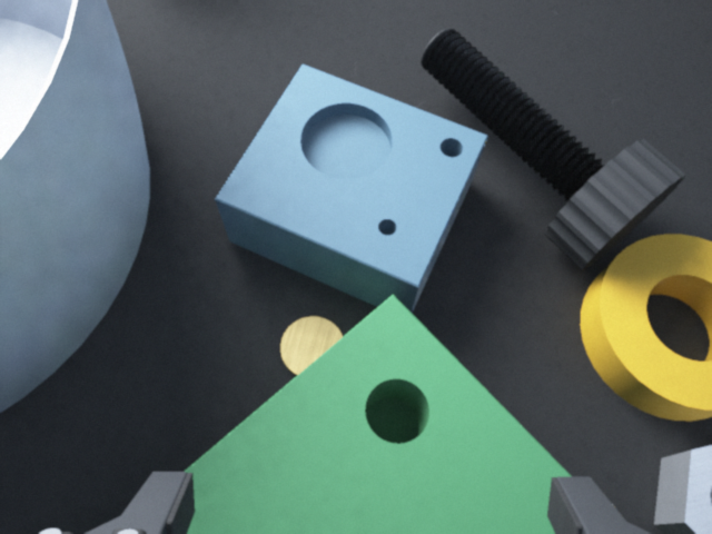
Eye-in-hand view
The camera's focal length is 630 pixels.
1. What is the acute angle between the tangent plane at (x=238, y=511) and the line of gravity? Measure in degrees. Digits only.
90
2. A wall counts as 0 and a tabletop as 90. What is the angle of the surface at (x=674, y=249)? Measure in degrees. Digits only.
90
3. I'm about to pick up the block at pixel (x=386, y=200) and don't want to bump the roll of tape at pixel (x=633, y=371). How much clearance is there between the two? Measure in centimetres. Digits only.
5.7
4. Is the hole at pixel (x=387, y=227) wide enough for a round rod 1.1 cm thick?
no
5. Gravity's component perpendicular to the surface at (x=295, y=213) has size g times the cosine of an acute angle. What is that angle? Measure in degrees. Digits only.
0
